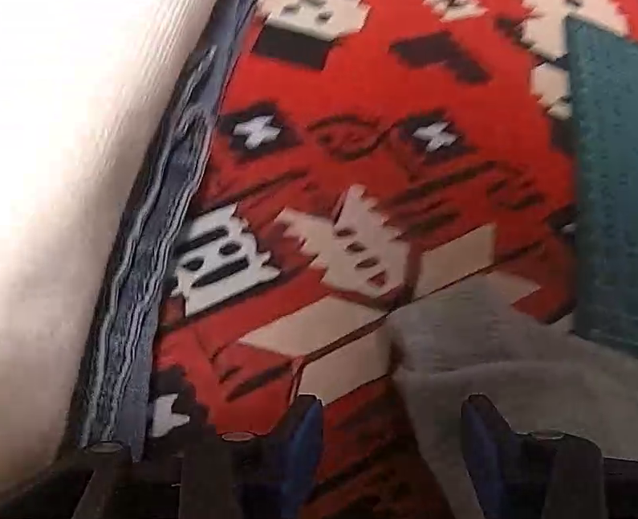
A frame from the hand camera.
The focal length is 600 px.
the spot at (627, 221) vs the spot at (46, 242) nearer camera: spot at (46, 242)
the spot at (400, 302) vs the spot at (54, 6) nearer camera: spot at (54, 6)
the spot at (534, 317) depth (from camera) (inches): 7.8
measured depth of the spot at (213, 242) (inches): 7.6
depth reading for the spot at (476, 319) (inches): 7.0
line length the spot at (476, 319) to the spot at (213, 242) (inches): 3.4
spatial distance the spot at (627, 221) to the spot at (534, 317) (inches): 2.7
